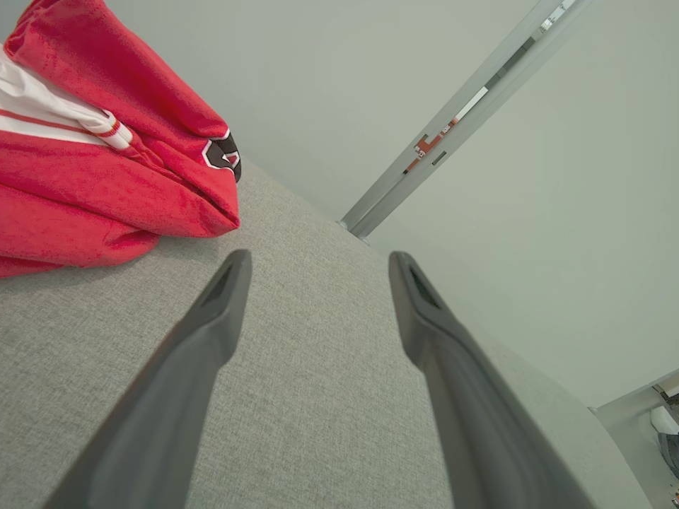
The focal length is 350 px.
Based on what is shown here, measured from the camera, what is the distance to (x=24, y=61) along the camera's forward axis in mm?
159

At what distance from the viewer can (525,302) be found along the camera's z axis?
920mm

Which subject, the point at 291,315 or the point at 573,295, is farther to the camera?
the point at 573,295

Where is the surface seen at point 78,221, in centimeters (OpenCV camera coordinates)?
(-14.6, -1.8, 17.8)

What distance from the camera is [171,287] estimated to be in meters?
0.232

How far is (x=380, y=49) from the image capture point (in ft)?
2.037

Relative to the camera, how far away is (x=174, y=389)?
64 millimetres

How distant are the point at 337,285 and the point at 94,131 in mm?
248

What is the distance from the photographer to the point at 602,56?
61.9cm

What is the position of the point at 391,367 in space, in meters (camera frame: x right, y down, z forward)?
(0.048, 0.106, 0.331)

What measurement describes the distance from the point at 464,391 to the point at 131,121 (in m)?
0.252

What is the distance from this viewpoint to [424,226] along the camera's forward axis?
0.816 m

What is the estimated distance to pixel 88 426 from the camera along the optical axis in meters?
0.158

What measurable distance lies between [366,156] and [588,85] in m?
0.422

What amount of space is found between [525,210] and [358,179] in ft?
1.221

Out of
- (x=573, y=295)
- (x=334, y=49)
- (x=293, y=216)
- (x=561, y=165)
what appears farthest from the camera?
(x=573, y=295)

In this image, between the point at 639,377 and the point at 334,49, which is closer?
the point at 334,49

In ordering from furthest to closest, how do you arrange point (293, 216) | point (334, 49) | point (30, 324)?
point (334, 49), point (293, 216), point (30, 324)

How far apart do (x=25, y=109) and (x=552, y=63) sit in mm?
768

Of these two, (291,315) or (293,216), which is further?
(293,216)

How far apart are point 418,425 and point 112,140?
319 mm

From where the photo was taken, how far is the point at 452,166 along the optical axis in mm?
738

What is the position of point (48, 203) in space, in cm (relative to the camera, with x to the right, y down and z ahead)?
(-15.8, -2.7, 17.0)
